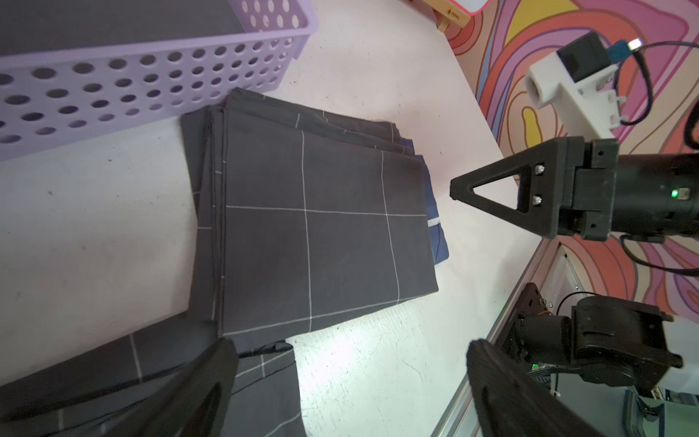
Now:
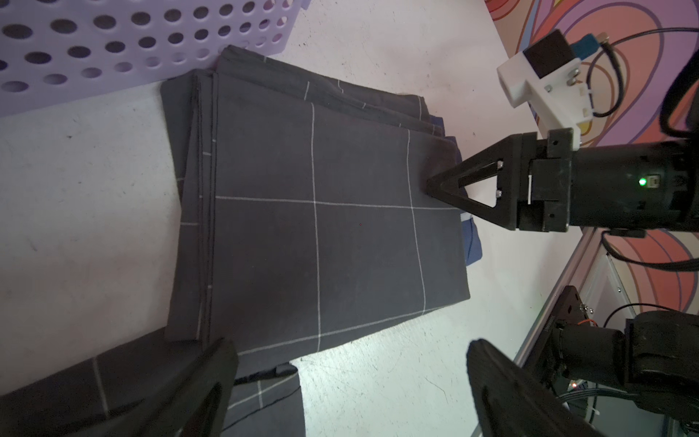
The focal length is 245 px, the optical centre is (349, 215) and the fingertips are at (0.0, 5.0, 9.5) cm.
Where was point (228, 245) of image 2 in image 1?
[236, 244]
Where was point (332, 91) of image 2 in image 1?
[319, 120]
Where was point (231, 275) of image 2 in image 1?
[239, 268]
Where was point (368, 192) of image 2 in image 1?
[350, 202]
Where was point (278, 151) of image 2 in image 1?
[275, 169]
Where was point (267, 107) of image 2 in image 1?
[266, 134]
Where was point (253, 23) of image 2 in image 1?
[256, 71]
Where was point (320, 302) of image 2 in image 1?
[311, 290]
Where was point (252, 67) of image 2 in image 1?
[254, 104]
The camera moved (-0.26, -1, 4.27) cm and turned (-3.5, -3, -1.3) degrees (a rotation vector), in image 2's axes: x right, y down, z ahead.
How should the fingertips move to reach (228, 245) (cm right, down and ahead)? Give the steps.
Match in image 1: (236, 244)
Lens distortion: small
Corrected for the turn = (236, 244) rotated by (3.5, 3, 1.3) degrees = (251, 226)
Shift in x = 251 - 228 = 23 px
Pixels from centre = 251 - 349 = -98 px
Depth = (focal length * move right - pixels from centre * move ahead) / shift = (245 * (-0.26) - (-98) * 4.27) / 23 = (-63.7 - (-418.46)) / 23 = 354.76 / 23 = 15.4 cm
Right of the camera = (x - centre x) * depth / focal length = (228 - 349) * 15.4 / 245 = -7.6 cm
Down from the camera = (y - centre y) * depth / focal length = (245 - 215) * 15.4 / 245 = 1.9 cm
From the fingertips = (right, down, depth) - fingertips = (-7.6, 1.9, 15.4) - (0.0, 5.0, 9.5) = (-7.6, -3.1, 5.9) cm
Between the fingers? no
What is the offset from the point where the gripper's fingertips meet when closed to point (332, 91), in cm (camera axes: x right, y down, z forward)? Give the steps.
Match in image 1: (319, 120)
Lens distortion: small
Corrected for the turn = (319, 120) rotated by (3.5, 3, 1.3) degrees = (334, 102)
Shift in y = 102 - 91 = 11 px
Pixels from centre = 102 - 215 = -113 px
Depth = (focal length * move down - pixels from centre * move ahead) / shift = (245 * (-1) - (-113) * 4.27) / 11 = (-245 - (-482.51)) / 11 = 237.51 / 11 = 21.6 cm
Right of the camera: about -1.5 cm
Down from the camera: about -10.3 cm
From the fingertips = (right, down, depth) - fingertips = (-1.5, -10.3, 21.6) - (0.0, 5.0, 9.5) = (-1.5, -15.3, 12.1) cm
Between the fingers? no
